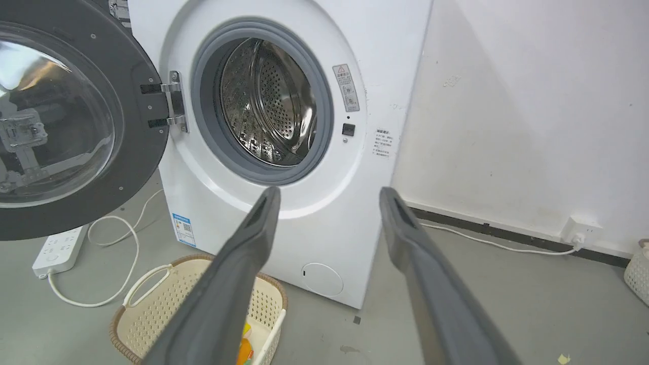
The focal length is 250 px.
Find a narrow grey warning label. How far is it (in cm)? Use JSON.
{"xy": [347, 87], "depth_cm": 43.4}
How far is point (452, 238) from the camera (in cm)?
96.5
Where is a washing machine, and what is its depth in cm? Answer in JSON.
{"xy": [355, 40], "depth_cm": 38.3}
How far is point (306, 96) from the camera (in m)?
0.830
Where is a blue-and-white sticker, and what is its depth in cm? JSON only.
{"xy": [184, 228], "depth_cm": 74.9}
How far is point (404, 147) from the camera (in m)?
0.953
